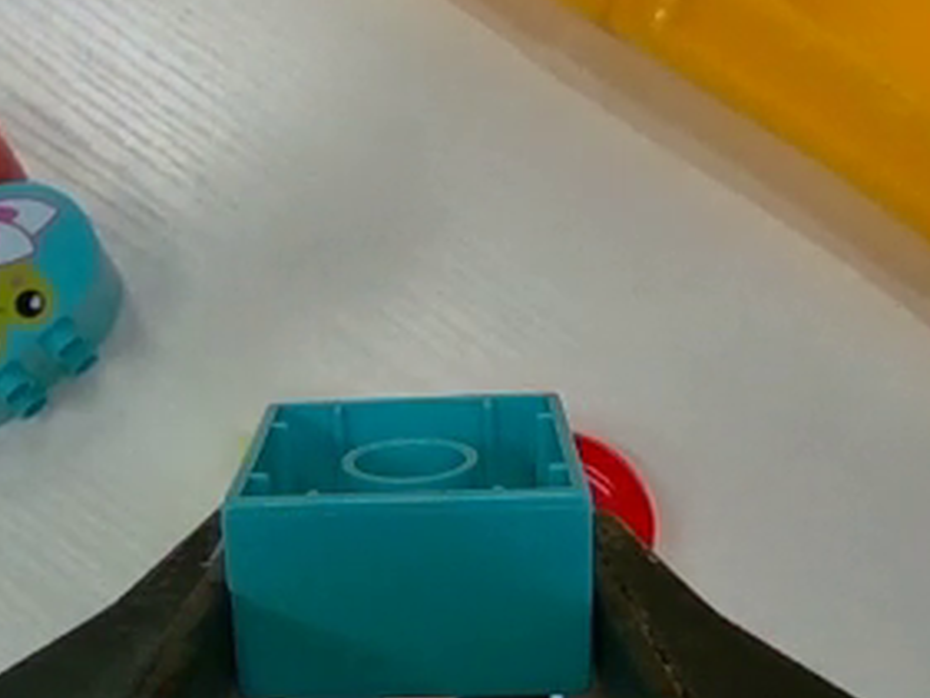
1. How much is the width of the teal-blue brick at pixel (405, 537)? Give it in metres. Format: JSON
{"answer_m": 0.033}
